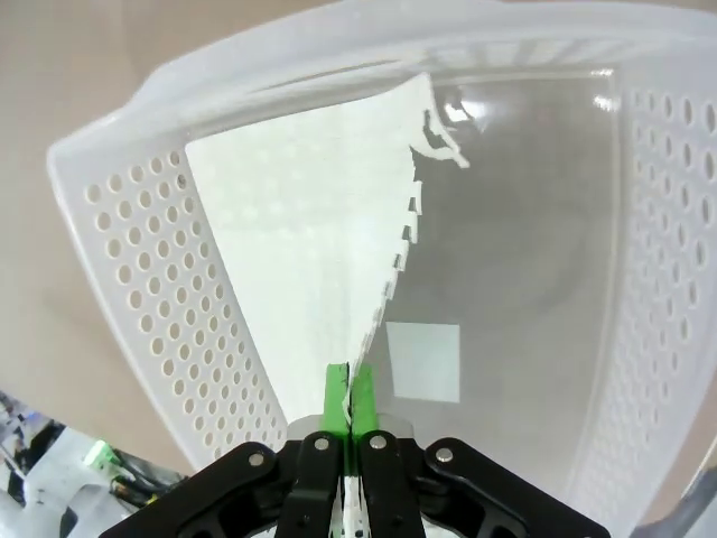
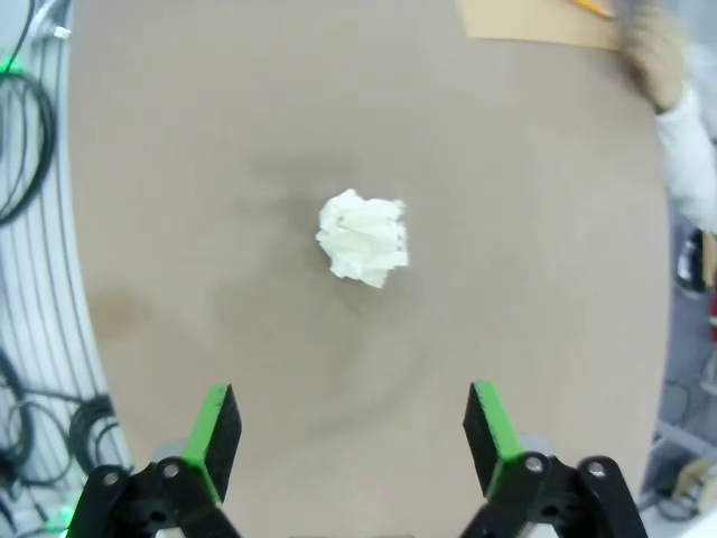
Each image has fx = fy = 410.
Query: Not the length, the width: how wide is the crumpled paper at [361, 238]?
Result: 2.7 inches.
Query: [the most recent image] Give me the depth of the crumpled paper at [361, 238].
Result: 11.4 inches.
